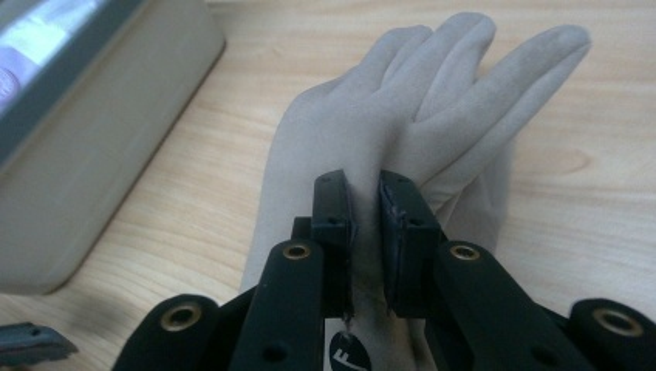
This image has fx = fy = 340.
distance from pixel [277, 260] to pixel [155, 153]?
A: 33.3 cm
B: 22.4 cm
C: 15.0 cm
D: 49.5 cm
B
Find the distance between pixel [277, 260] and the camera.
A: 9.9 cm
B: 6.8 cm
B
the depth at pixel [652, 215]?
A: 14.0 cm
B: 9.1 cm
A
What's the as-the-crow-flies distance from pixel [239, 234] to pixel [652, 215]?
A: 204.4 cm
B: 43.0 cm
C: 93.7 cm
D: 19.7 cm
D
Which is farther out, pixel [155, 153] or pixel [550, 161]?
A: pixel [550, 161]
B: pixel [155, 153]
B
